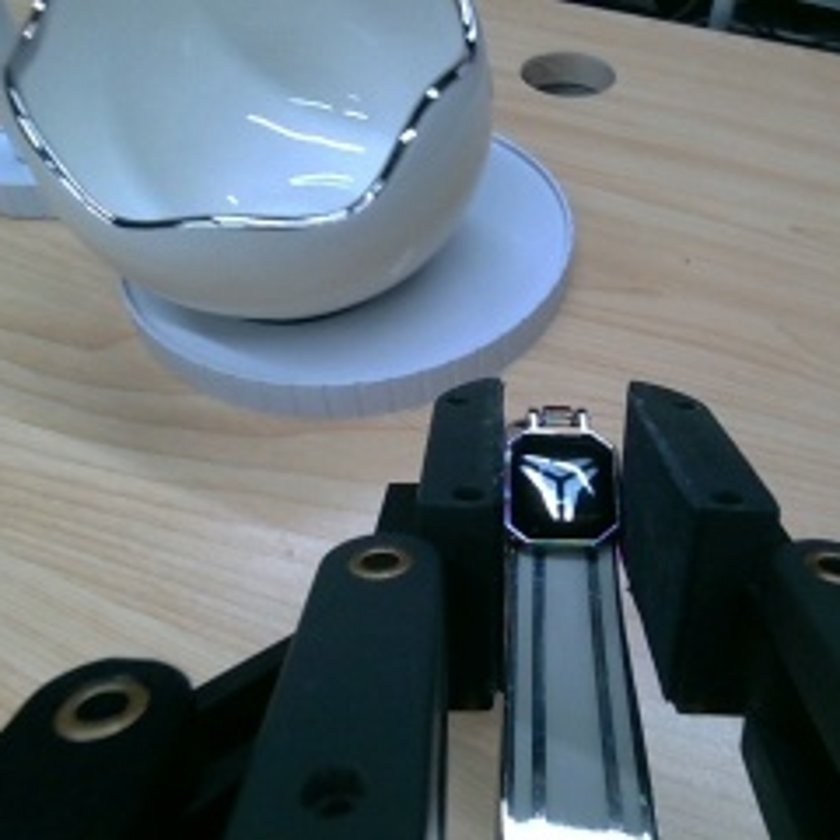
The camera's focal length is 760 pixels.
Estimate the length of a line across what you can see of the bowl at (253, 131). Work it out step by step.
Physical size ≈ 12.0 cm
Edges: (29, 159), (484, 159)
Apparent size = 484 - 29 = 455 px
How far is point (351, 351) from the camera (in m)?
0.243
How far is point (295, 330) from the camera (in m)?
0.249
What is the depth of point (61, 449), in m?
0.234
